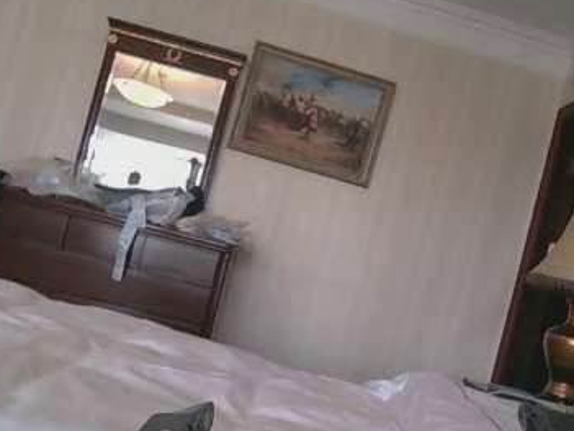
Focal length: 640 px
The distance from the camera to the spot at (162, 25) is 3.67 meters.
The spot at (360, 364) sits 3.56 meters from the camera.
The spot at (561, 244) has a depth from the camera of 2.35 meters.
